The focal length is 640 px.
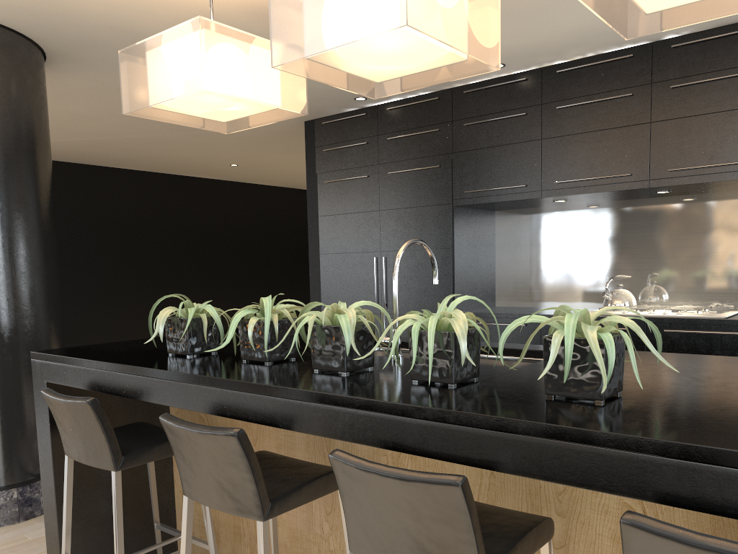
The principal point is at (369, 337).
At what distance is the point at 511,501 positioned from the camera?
1.99 meters

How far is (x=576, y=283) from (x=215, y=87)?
354cm

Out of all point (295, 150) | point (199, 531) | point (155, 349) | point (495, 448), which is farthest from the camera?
point (295, 150)

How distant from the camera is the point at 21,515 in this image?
3609 mm

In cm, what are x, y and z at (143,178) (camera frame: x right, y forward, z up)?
(-297, 835, 209)

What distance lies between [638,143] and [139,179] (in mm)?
6427

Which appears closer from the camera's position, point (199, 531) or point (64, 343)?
point (199, 531)

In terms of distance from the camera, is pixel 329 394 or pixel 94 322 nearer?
pixel 329 394

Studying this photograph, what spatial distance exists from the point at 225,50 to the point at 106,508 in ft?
6.63

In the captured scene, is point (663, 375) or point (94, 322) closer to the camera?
point (663, 375)

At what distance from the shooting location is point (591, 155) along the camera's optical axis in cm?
421

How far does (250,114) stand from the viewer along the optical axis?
9.18ft

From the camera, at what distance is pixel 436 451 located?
4.75ft

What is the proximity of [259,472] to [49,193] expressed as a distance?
290cm

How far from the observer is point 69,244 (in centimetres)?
764

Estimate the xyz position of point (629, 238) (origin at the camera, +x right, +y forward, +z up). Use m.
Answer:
(1.95, 4.77, 0.75)

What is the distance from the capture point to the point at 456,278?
4994mm

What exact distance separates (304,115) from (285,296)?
7.81m

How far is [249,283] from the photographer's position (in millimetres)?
9848

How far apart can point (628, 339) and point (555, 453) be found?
0.33m

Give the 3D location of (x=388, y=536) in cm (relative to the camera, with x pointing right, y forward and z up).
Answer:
(5, 147, -46)

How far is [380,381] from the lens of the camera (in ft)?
5.86

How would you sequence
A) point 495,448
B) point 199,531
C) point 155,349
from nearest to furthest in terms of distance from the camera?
point 495,448, point 155,349, point 199,531
